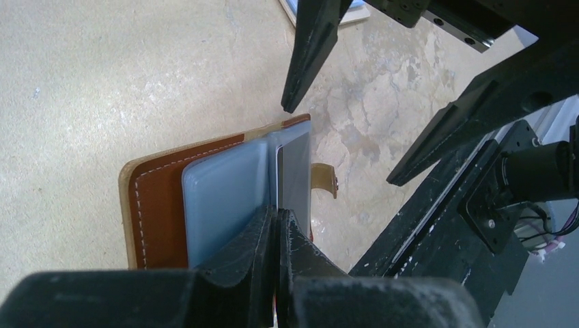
> From the camera, how far is pixel <144, 138>?
[A] 6.8 cm
[B] 14.0 cm
[C] 20.1 cm
[D] 9.8 cm
C
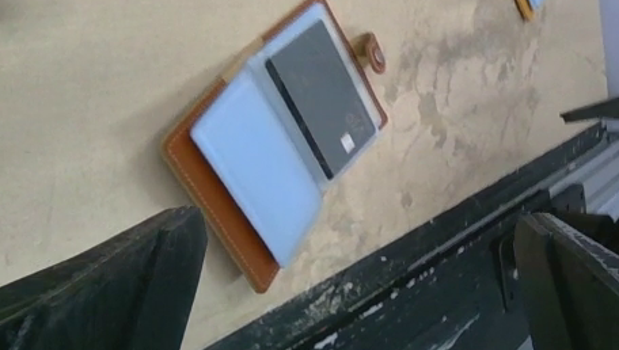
> From the camera, how far is pixel <509, 282>?
[A] 30.4 cm
[B] 10.0 cm
[C] 52.9 cm
[D] 17.4 cm
C
